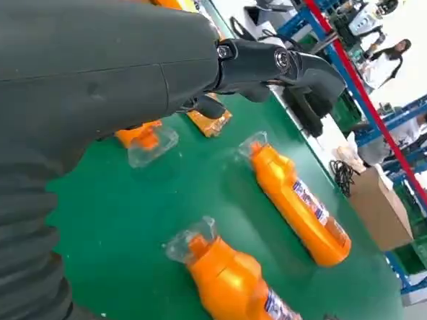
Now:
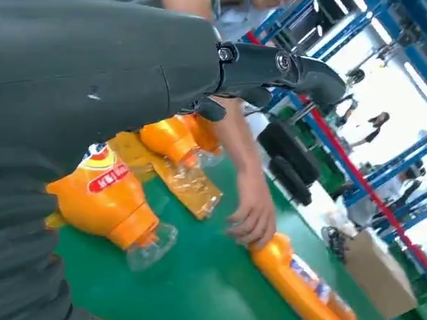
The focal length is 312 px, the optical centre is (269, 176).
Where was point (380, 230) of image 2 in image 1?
[389, 172]
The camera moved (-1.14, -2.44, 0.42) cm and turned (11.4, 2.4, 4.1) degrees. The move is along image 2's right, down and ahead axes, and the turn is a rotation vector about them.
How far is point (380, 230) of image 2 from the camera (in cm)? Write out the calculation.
Same point in image 1: (389, 172)
Lens distortion: small
Corrected for the turn = (389, 172) rotated by (-11.4, -2.4, -4.1) degrees = (377, 226)
Parallax in y = 226 − 230 = -4 px, too small to triangulate
Depth ≈ 174.1 cm
